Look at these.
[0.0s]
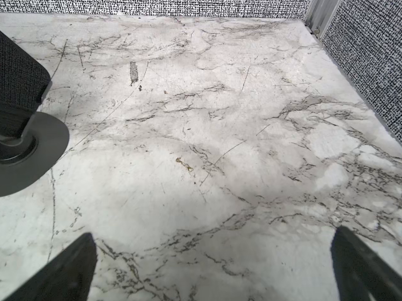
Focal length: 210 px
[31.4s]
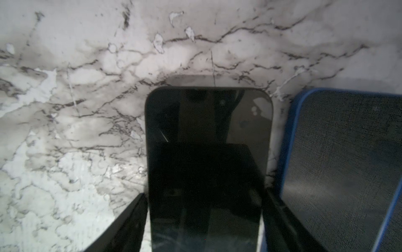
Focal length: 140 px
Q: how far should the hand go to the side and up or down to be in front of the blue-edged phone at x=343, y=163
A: Right: 9.0 cm, up: 2.9 cm
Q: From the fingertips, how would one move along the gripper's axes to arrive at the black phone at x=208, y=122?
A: Right: 0.9 cm, up: 5.2 cm, forward: 0.8 cm
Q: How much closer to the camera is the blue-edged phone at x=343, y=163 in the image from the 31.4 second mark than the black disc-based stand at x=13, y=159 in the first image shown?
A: 9.9 cm
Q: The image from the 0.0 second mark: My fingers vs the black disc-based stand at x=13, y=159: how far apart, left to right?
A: Left: 15.9 cm
